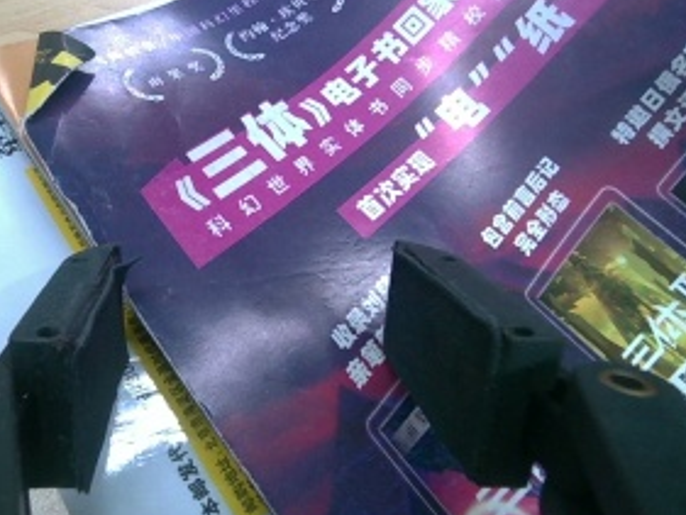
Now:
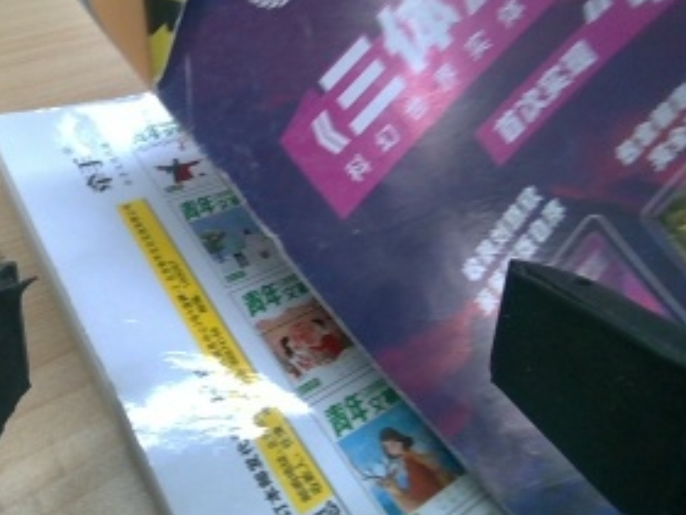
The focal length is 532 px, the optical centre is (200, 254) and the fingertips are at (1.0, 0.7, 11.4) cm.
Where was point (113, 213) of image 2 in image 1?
[22, 177]
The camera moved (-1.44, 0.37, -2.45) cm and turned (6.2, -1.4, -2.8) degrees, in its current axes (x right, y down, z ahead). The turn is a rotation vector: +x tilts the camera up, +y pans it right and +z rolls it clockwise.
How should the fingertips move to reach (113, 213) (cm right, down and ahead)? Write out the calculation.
In image 1: (22, 177)
Lens distortion: small
Without the rotation = (22, 177) rotated by (-6.2, 1.4, 2.8) degrees = (41, 227)
Parallax in x = 41 - 113 = -72 px
Pixels from centre = 41 - 200 = -159 px
Depth = (focal length * move right - pixels from centre * move ahead) / parallax = (532 * (-1.44) - (-159) * (-2.45)) / (-72) = (-766.08 - 389.55) / (-72) = -1155.63 / (-72) = 16.1 cm
Right of the camera = (x - centre x) * depth / focal length = (113 - 200) * 16.1 / 532 = -2.6 cm
Down from the camera = (y - centre y) * depth / focal length = (213 - 254) * 16.1 / 532 = -1.2 cm
Offset = (right, down, depth) - fingertips = (-2.6, -1.2, 16.1) - (1.0, 0.7, 11.4) = (-3.6, -1.9, 4.7) cm
Would the fingertips close on that exact spot? no
